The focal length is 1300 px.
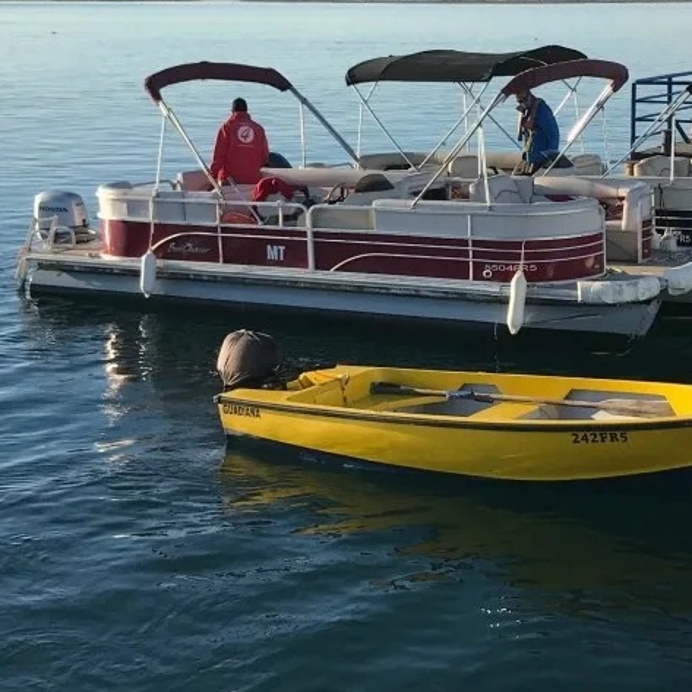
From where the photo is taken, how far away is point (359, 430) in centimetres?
1387

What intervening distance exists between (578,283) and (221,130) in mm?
6749

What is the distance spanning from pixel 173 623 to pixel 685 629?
4206mm

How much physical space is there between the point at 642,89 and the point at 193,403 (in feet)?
179

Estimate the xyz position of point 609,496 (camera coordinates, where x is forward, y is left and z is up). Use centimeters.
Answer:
(1308, -265, -152)

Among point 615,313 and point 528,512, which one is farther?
point 615,313

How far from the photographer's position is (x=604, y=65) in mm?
19951

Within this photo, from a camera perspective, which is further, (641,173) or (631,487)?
(641,173)

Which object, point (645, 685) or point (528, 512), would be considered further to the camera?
point (528, 512)

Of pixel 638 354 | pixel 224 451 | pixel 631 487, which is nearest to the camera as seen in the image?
pixel 631 487

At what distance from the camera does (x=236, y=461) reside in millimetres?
14958

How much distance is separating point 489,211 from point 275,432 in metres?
5.40

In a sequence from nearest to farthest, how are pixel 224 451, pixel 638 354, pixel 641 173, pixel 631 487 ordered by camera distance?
1. pixel 631 487
2. pixel 224 451
3. pixel 638 354
4. pixel 641 173

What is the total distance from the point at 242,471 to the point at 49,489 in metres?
2.03

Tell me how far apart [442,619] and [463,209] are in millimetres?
8643

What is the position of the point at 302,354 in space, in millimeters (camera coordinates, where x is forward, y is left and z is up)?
(19513, 635, -118)

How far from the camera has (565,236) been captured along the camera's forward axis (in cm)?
1800

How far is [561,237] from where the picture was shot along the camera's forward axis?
17975 millimetres

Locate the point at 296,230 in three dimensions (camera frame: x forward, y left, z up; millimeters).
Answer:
(20372, 767, 1804)

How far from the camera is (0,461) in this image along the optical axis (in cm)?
1546

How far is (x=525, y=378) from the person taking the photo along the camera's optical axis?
47.2 feet

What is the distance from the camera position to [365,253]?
19777 mm

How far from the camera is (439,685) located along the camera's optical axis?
32.8 ft
